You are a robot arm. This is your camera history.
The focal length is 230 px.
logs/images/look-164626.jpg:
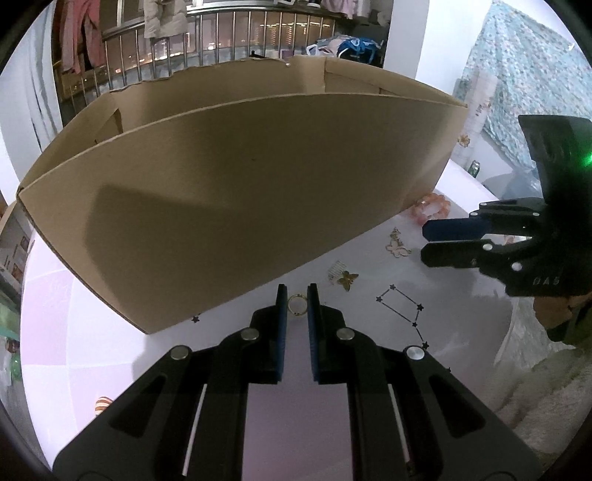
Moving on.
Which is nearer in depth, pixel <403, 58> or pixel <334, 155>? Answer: pixel <334, 155>
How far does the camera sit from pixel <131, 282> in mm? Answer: 78 mm
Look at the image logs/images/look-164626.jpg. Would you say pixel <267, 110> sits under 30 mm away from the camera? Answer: no
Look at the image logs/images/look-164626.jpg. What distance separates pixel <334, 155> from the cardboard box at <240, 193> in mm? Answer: 44 mm
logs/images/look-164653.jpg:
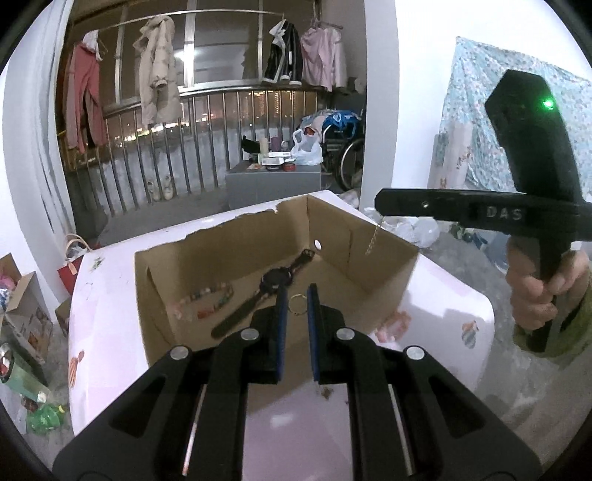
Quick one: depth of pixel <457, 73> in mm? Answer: 1015 mm
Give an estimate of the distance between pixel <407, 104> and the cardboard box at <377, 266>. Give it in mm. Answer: 1288 mm
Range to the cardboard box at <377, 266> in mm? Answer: 305 mm
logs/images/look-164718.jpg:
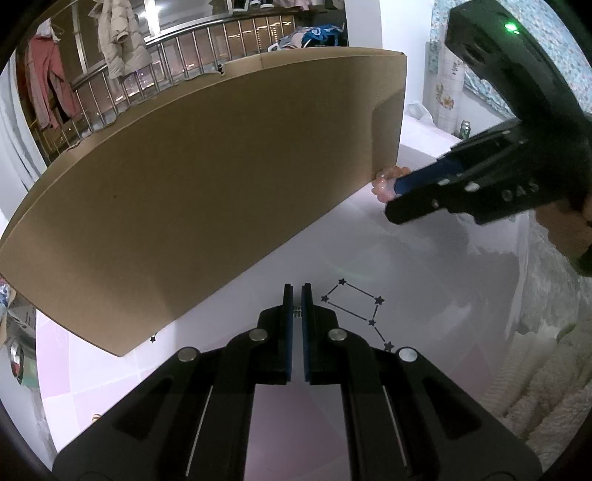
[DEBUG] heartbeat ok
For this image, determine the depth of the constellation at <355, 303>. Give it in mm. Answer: 124 mm
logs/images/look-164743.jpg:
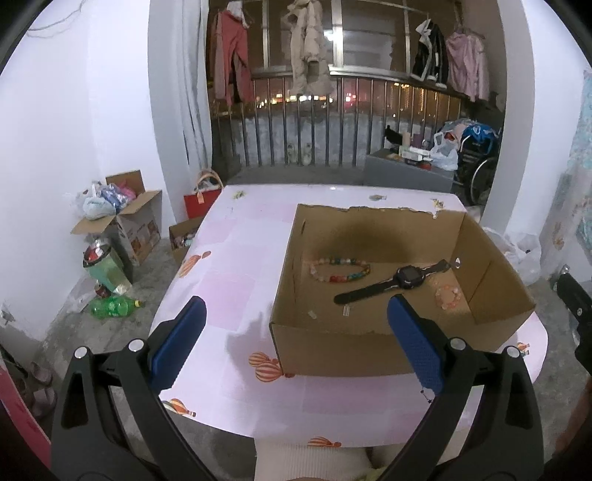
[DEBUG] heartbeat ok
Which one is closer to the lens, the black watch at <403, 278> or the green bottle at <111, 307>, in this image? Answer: the black watch
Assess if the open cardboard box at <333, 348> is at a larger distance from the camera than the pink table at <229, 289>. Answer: no
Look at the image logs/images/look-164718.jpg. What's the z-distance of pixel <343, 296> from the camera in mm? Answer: 128 mm
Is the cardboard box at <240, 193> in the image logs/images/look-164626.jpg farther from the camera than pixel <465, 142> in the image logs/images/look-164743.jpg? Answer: no
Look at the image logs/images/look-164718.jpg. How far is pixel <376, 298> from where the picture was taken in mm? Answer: 125 mm
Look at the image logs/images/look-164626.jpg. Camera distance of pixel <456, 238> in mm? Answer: 153 mm
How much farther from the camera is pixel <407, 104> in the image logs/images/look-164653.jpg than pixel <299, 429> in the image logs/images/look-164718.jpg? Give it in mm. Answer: 1016 mm
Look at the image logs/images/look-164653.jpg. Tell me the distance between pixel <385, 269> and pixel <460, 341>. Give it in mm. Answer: 166 mm
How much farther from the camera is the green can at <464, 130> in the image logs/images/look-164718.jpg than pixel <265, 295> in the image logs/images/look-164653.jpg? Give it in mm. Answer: 713 mm
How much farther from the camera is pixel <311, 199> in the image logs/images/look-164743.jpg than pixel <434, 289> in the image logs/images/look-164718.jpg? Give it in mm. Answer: 497 mm
